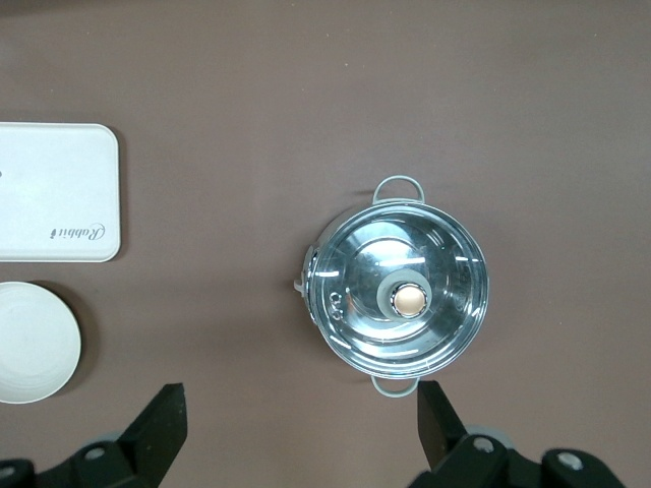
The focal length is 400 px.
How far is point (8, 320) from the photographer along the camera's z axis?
639mm

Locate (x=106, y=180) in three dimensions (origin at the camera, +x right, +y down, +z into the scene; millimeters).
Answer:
(-356, -105, 628)

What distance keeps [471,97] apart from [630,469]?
2.355ft

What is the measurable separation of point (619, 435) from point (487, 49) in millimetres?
713

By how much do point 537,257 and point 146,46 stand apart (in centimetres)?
72.8

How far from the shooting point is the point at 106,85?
62.0 centimetres

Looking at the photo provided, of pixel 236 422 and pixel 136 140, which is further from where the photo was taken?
pixel 236 422

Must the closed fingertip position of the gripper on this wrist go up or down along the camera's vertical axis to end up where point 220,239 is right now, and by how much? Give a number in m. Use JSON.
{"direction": "up", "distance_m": 0.070}

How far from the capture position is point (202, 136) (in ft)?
2.074

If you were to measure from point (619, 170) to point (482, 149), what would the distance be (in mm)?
241

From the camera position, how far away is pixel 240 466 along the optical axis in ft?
2.222

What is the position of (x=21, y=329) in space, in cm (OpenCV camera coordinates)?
(-50.3, 13.9, 64.1)

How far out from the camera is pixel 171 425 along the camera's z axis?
13.5 centimetres

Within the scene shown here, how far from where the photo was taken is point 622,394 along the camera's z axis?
0.692m

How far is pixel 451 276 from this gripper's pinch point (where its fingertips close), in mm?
466

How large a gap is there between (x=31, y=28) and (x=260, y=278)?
1.734ft

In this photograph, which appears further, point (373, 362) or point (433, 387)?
point (373, 362)

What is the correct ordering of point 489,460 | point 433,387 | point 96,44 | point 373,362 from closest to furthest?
point 489,460 < point 433,387 < point 373,362 < point 96,44

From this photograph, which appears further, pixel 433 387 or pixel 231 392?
pixel 231 392

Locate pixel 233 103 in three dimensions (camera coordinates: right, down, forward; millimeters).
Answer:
(-152, -229, 630)

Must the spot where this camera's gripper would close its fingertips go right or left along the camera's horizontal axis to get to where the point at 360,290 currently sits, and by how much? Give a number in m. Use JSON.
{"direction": "right", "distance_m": 0.062}

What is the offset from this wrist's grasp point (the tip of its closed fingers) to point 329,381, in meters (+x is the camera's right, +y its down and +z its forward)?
(0.013, 0.173, 0.507)

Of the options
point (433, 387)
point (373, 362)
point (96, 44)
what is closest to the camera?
point (433, 387)

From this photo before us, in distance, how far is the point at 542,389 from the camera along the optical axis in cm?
68.6

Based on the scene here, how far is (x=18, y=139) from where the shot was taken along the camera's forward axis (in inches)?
24.33

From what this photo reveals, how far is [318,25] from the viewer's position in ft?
2.050

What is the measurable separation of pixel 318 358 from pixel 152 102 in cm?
49.9
